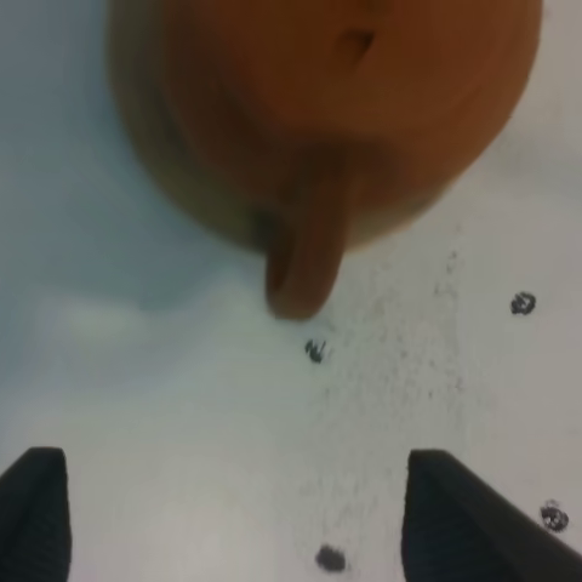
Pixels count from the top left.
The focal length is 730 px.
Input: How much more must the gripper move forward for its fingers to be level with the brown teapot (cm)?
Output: About 5.0 cm
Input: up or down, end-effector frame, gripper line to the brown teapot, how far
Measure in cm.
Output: Up 5.2 cm
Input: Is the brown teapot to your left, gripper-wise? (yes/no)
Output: No
